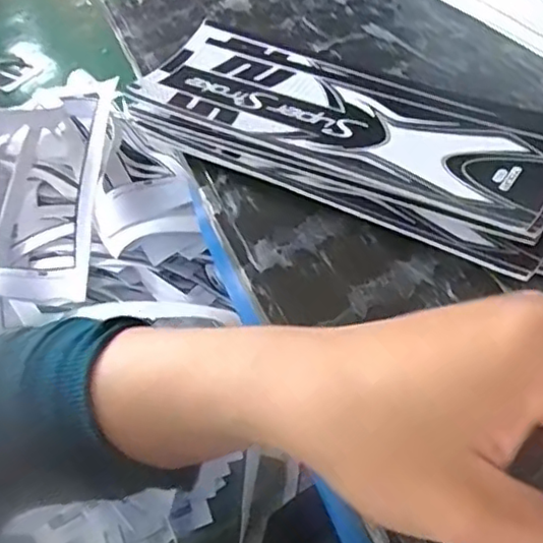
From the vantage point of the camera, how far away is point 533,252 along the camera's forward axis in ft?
1.03

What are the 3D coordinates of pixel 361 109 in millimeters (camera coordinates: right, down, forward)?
(56, -100, 397)

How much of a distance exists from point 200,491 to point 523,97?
581mm

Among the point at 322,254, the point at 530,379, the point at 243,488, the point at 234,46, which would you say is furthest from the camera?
the point at 243,488

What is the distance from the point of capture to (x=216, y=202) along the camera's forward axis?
0.38 metres

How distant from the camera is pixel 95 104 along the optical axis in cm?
83.0

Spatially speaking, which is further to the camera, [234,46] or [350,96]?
[234,46]

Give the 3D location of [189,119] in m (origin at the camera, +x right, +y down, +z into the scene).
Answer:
(-0.052, -0.096, 0.412)

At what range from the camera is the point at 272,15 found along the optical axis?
526 mm

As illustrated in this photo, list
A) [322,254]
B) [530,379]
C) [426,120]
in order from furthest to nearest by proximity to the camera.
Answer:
[426,120]
[322,254]
[530,379]

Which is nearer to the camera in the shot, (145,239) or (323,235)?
(323,235)

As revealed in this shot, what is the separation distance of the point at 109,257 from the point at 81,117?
0.737 feet

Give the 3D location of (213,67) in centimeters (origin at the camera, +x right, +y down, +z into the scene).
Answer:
(-4.0, -14.2, 45.2)

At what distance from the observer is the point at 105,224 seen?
716mm

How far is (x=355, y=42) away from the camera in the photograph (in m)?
0.48

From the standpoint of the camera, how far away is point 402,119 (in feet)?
1.26

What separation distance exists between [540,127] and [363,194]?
108 mm

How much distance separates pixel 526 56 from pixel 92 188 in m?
0.47

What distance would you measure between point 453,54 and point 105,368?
34.1 centimetres

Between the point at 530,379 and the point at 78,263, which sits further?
the point at 78,263

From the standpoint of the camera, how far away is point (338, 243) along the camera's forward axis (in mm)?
343

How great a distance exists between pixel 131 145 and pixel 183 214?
166 millimetres

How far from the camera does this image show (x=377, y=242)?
338 mm
